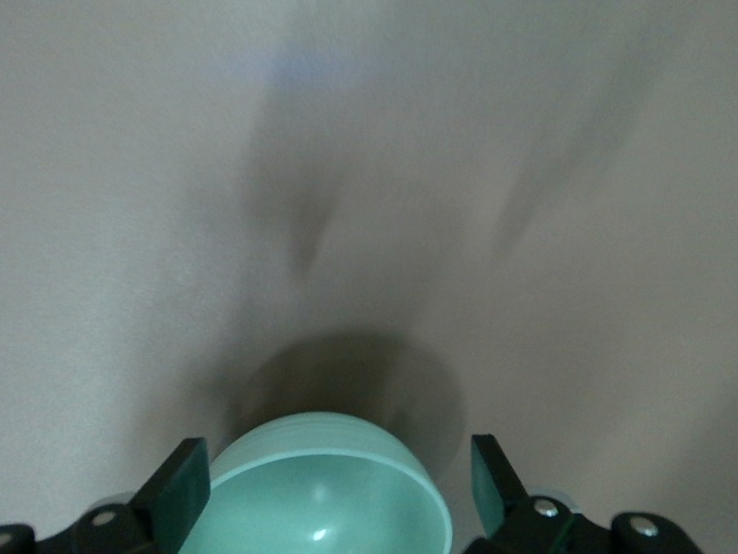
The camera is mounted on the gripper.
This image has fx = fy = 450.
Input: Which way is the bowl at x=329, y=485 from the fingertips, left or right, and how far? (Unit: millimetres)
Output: left 11
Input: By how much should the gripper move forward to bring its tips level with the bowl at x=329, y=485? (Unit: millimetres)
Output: 69
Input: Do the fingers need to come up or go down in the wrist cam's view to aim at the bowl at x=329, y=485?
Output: down
